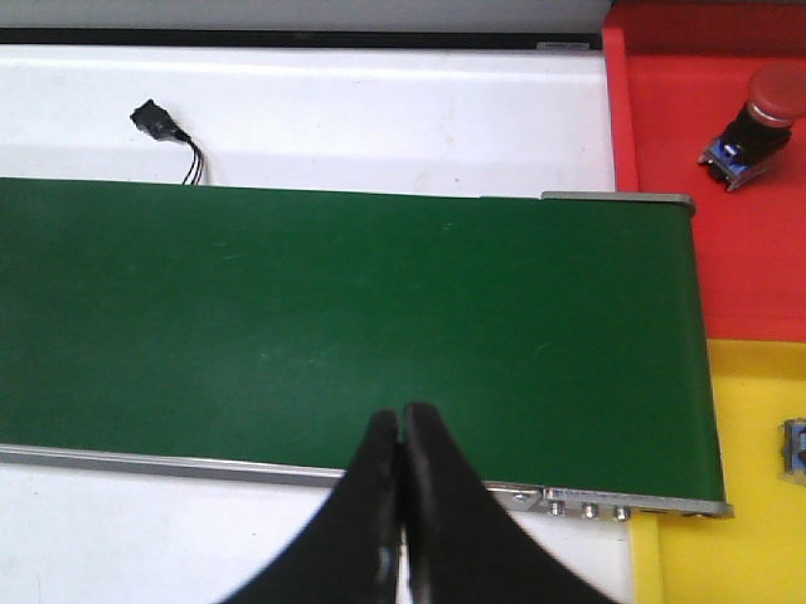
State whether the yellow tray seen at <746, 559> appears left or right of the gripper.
right
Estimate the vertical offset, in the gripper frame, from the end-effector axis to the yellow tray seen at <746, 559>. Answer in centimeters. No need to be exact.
16 centimeters down
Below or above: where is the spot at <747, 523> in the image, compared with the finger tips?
below
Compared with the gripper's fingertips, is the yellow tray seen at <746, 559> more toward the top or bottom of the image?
bottom
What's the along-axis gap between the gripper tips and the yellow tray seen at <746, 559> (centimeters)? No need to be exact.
14 centimeters
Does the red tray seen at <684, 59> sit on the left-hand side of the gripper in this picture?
nope
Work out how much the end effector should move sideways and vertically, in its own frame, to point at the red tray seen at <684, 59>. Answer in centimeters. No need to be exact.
20 centimeters right / 7 centimeters up
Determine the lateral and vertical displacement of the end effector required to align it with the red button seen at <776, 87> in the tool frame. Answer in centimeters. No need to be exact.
20 centimeters right / 5 centimeters up
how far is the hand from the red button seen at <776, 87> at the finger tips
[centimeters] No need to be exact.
33 centimeters
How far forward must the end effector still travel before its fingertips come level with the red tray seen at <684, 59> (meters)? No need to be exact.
0.37 meters
